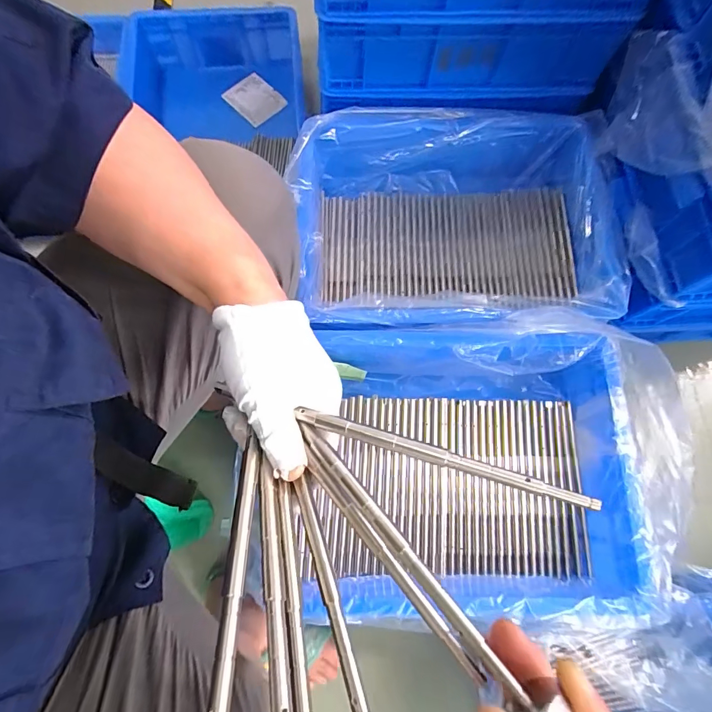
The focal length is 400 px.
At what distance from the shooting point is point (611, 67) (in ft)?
1.731

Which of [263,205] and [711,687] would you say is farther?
[711,687]

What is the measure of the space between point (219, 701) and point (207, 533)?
527 mm

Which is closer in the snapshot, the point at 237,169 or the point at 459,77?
the point at 237,169

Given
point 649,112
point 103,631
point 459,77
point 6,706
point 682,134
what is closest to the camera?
point 6,706

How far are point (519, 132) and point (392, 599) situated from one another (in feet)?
2.054

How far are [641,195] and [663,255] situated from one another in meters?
0.081

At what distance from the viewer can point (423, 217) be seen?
0.635 m

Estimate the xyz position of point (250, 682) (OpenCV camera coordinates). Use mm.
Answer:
(-77, 238, 292)

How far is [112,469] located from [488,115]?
62.9 centimetres

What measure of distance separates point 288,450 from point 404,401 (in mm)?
332

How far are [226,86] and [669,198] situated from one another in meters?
0.842

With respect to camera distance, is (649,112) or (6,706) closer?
(6,706)

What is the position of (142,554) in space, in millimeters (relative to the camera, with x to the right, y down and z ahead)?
(-174, 162, 327)

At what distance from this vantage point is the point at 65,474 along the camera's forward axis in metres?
0.206

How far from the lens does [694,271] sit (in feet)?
1.541

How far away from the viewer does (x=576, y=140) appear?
22.38 inches

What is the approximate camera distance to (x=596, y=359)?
0.480 m

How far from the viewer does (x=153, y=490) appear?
0.993 ft

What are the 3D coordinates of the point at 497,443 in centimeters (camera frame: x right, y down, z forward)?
(18.7, 11.5, 53.1)

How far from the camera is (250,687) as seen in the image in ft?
0.948

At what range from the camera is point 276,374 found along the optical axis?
0.737ft

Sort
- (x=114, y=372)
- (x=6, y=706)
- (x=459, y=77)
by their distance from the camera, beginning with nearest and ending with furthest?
(x=6, y=706) → (x=114, y=372) → (x=459, y=77)
